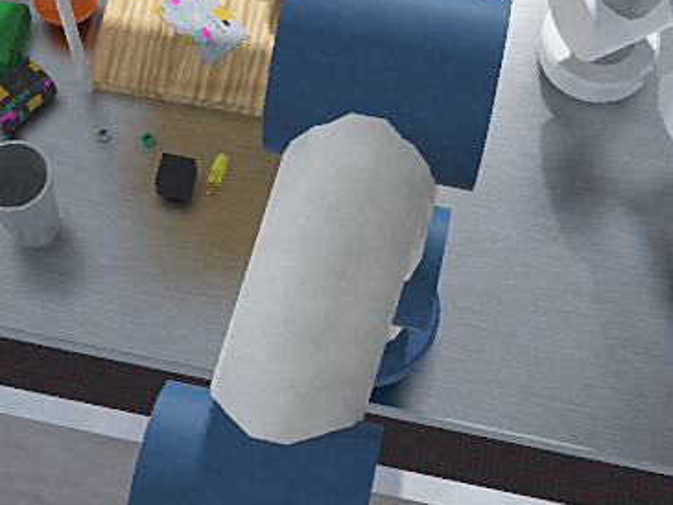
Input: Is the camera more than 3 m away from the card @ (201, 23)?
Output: No
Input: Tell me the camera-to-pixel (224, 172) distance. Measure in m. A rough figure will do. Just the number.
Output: 1.3
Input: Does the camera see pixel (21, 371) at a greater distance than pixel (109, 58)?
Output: Yes
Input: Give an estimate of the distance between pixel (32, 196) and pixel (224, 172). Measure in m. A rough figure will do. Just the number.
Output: 0.2
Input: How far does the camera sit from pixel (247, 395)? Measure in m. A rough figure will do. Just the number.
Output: 0.7
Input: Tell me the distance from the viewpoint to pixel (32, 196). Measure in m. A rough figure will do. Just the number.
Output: 1.3
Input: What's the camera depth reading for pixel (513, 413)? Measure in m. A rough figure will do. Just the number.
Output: 1.2
